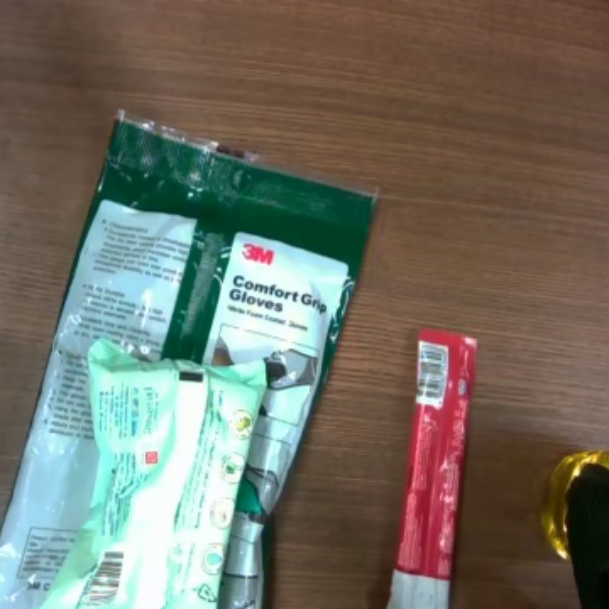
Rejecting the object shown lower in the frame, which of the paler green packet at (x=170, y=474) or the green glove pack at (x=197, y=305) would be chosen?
the green glove pack
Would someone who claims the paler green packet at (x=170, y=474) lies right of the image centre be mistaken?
yes
